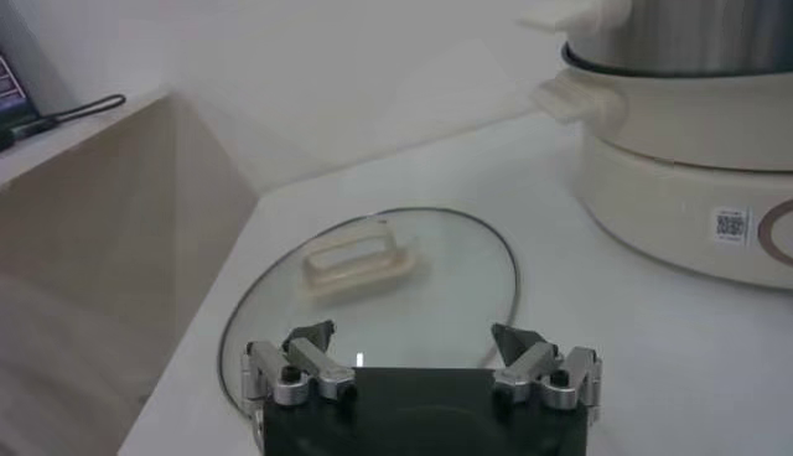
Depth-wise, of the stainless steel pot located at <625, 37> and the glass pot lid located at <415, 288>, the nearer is the stainless steel pot.
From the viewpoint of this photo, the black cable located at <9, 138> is 43.3 cm away.
